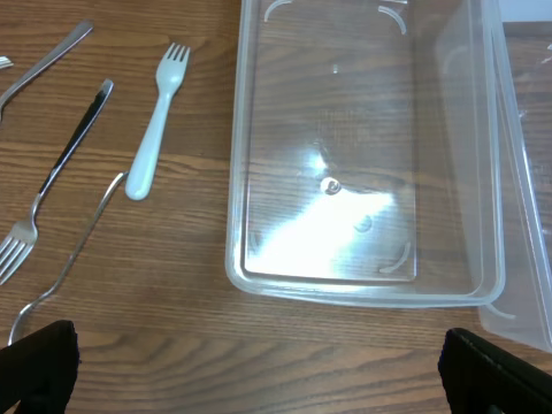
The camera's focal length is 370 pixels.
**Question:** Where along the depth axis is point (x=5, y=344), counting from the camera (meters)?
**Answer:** 0.298 meters.

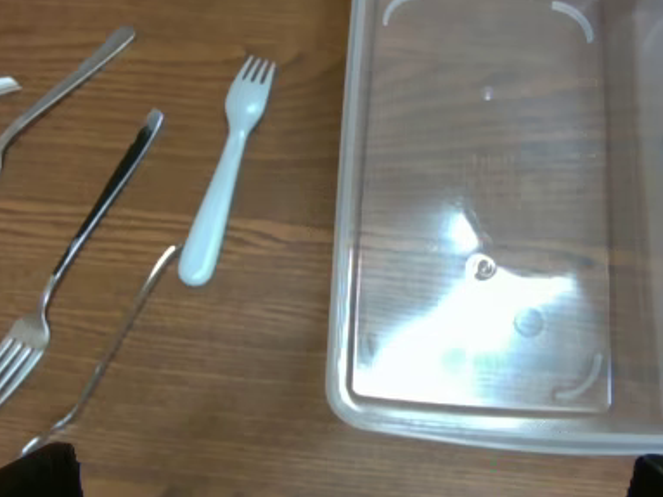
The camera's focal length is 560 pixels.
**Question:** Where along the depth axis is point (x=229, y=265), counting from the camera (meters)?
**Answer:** 0.351 meters.

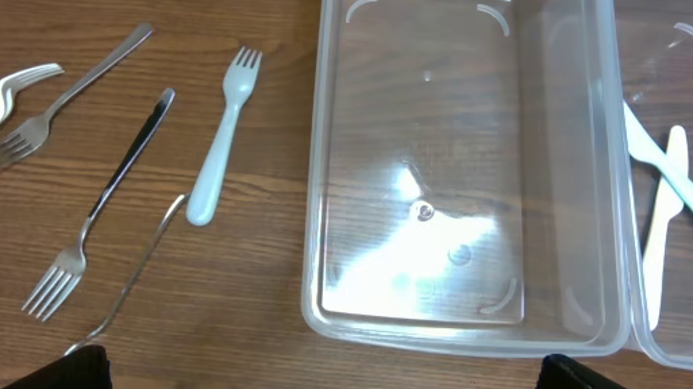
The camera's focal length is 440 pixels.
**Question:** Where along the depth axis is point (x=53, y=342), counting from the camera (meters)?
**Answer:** 0.307 meters.

